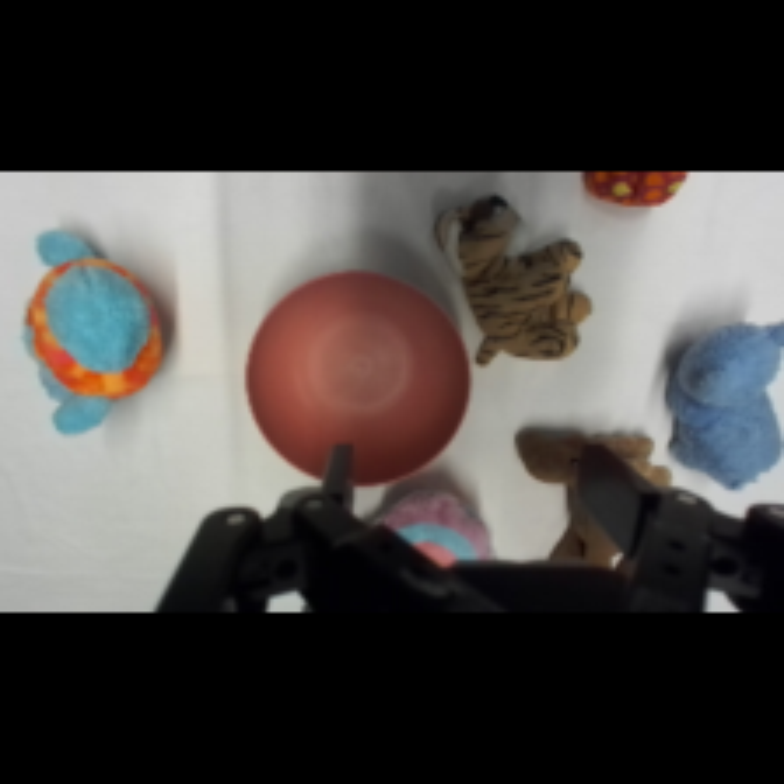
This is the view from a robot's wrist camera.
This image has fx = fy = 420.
[request] Would sliding the striped tiger plush @ (523, 306) rightward in the image start closing the horizontal gap to the orange-and-blue round toy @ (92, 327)?
[reply] No.
[request] Rotate the picture 270 degrees clockwise. Does the striped tiger plush @ (523, 306) end up above or below the orange-and-blue round toy?
[reply] Above.
